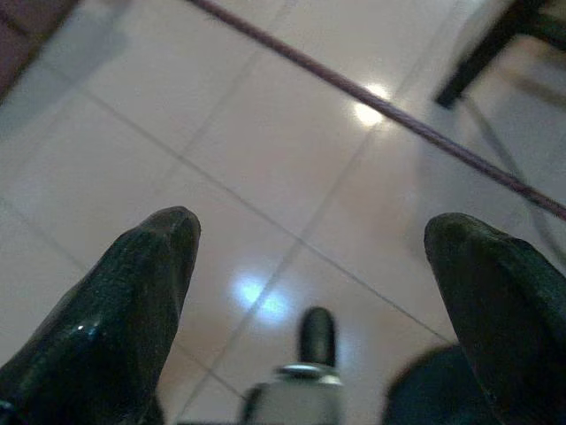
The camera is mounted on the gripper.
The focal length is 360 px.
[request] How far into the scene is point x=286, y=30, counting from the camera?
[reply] Roughly 741 mm from the viewpoint.
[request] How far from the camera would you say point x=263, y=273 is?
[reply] The camera is 663 mm from point x=263, y=273.
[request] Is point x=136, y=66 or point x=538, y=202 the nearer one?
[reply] Looks like point x=538, y=202.
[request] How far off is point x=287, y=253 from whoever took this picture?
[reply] Depth: 664 mm.
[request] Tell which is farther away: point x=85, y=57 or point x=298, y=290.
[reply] Point x=85, y=57, by depth.
